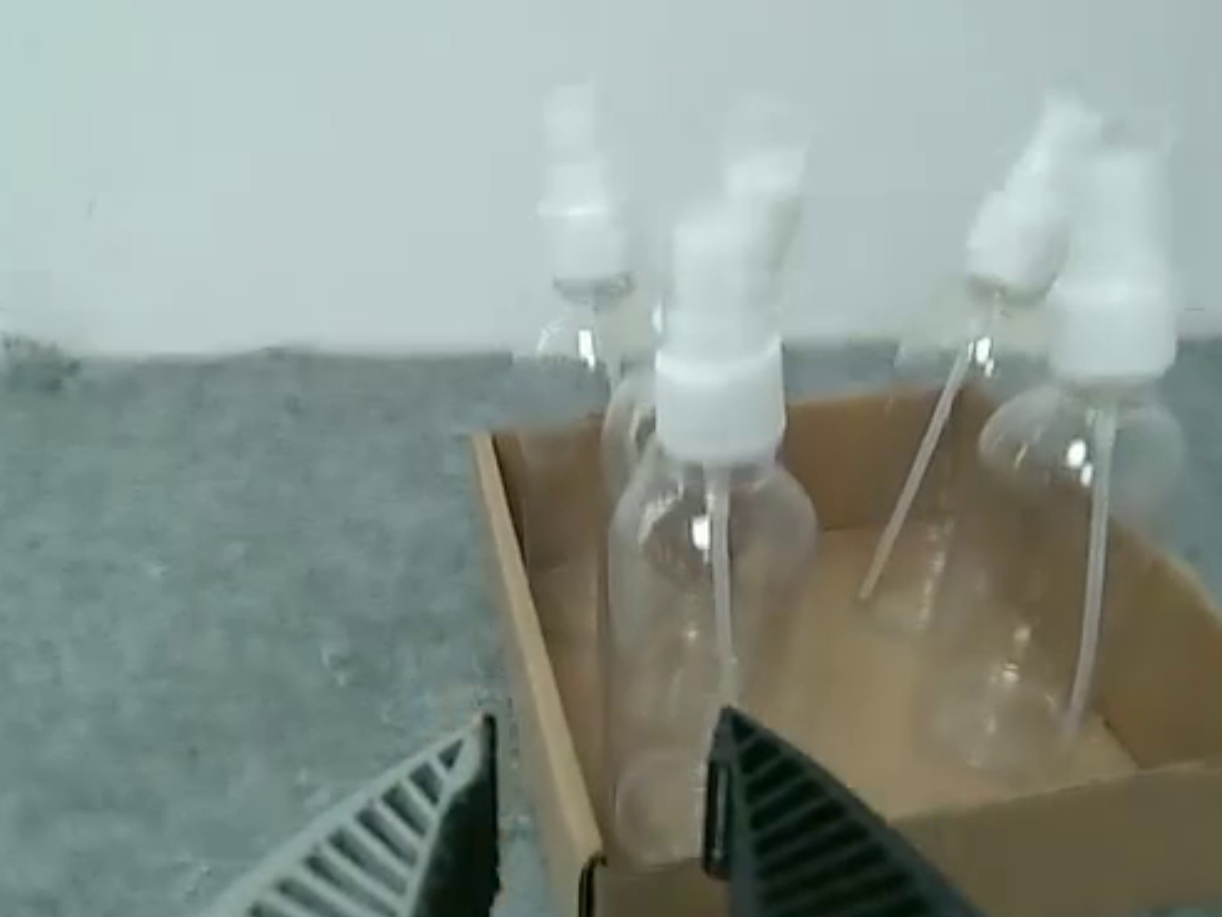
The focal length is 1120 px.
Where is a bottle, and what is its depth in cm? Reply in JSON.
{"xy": [1009, 642], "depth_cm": 27.8}
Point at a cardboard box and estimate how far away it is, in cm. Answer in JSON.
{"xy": [1168, 811], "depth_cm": 22.2}
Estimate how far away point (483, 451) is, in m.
0.29
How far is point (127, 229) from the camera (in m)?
0.45
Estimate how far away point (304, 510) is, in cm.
35.1
